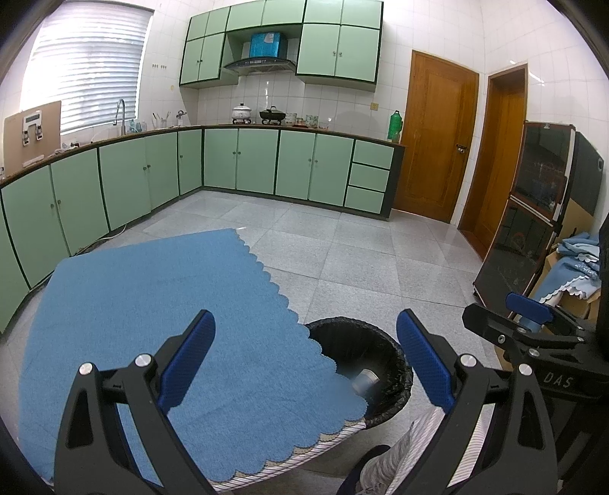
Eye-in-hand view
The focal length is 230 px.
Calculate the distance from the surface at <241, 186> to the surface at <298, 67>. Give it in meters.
1.450 m

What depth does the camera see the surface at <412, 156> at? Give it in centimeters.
241.1 cm

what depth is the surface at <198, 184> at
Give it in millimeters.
2472 mm

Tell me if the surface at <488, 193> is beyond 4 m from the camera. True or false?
false

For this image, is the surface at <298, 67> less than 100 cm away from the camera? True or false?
false

